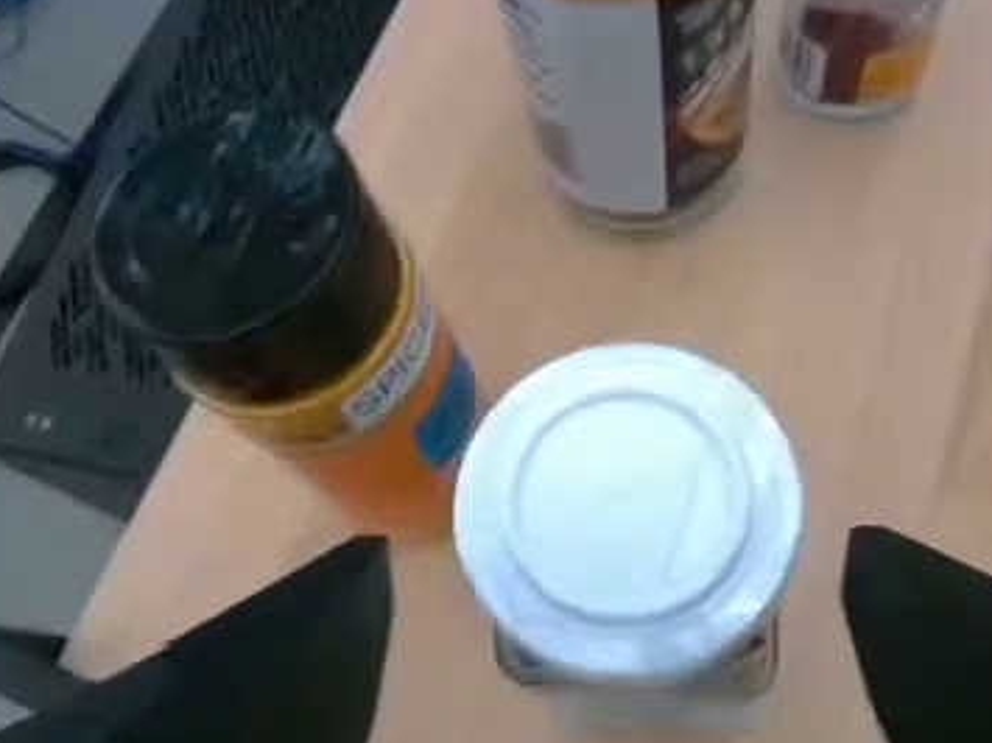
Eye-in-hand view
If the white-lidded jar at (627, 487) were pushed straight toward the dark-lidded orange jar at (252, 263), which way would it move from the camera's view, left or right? left
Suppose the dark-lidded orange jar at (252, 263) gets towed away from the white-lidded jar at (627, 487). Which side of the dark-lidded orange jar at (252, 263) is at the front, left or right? left
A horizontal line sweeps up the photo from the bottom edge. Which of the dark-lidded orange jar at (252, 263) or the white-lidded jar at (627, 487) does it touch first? the white-lidded jar
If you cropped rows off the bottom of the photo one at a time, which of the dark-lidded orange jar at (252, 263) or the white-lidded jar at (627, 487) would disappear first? the white-lidded jar
